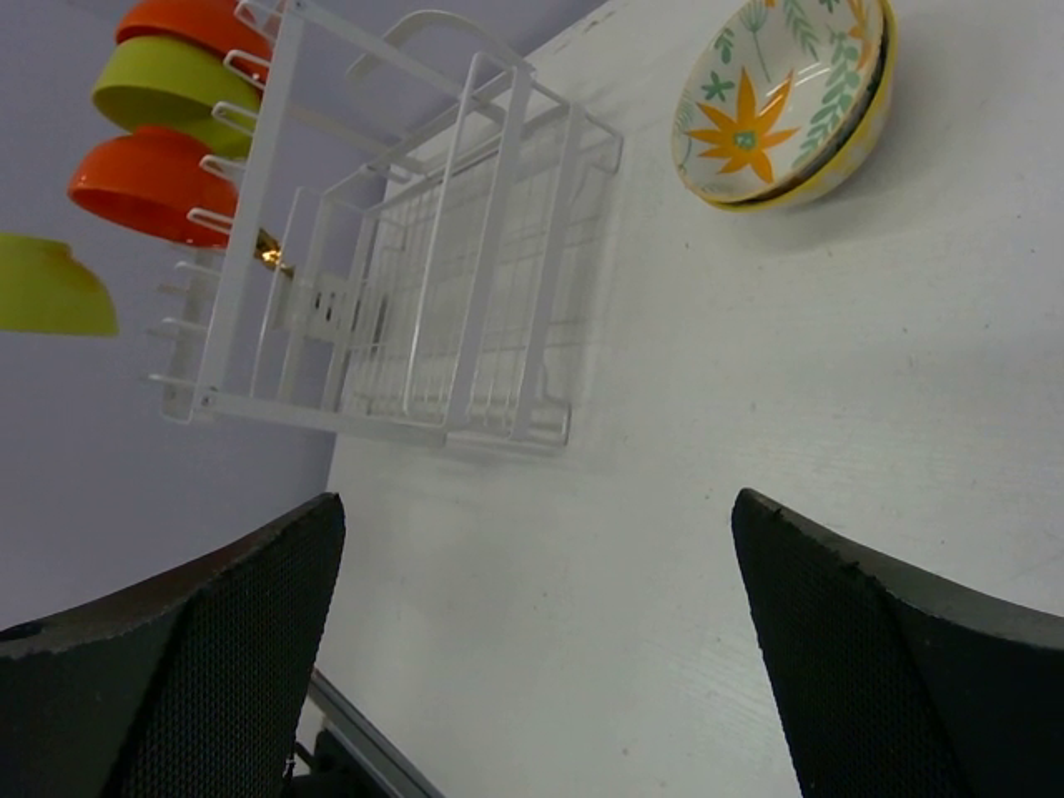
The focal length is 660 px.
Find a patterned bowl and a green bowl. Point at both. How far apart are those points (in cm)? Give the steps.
Patterned bowl: at (858, 145), depth ≈ 30.3 cm
Green bowl: at (163, 82), depth ≈ 41.2 cm
Difference in the image plane ≈ 40.0 cm
Depth difference = 41.2 - 30.3 = 10.9 cm
Distance = sqrt(difference in the image plane^2 + depth difference^2) = sqrt(40.0^2 + 10.9^2) = 41.5 cm
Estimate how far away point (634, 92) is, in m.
0.516
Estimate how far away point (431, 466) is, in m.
0.657
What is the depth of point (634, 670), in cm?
40.5
